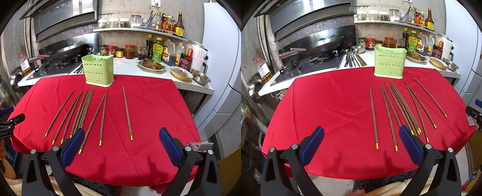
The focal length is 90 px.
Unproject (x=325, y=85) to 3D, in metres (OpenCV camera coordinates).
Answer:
(-0.165, -0.074, 0.407)

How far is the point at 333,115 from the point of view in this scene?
0.957 feet

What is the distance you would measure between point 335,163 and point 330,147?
0.05 metres

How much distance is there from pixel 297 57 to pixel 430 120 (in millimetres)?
1225

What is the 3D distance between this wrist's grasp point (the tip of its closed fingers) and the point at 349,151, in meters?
0.12

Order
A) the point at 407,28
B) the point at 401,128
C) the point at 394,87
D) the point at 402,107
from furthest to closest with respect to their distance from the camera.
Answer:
the point at 407,28 > the point at 394,87 > the point at 402,107 > the point at 401,128

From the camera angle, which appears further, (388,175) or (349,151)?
(349,151)

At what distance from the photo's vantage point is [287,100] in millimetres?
362

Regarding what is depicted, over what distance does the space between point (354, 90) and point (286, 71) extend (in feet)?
2.49

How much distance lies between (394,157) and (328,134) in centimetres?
19.0

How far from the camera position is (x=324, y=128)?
259 millimetres

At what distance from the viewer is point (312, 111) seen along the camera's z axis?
0.31 meters

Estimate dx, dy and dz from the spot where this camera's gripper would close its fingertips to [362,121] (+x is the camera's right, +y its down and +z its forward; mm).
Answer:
(4, 25, 139)

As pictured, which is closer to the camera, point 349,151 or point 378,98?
point 349,151

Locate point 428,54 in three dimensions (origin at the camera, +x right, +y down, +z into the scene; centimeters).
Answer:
(71.0, -49.1, 68.5)

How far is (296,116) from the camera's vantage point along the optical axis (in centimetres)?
29.3

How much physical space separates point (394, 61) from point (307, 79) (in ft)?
1.56

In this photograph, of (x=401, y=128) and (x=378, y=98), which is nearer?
(x=401, y=128)

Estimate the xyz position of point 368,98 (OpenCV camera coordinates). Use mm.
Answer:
(24, -10, 332)

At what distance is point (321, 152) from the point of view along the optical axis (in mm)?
206

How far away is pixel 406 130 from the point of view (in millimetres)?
95

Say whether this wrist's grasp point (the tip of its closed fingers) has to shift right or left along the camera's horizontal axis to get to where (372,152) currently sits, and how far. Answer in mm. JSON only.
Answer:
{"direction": "right", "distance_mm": 29}

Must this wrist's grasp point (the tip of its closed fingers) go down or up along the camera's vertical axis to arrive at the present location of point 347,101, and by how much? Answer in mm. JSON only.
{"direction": "up", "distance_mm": 36}

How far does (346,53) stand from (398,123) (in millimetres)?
706

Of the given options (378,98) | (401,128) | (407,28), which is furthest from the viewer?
(407,28)

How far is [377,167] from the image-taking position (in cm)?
17.7

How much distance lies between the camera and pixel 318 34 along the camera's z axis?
64.5cm
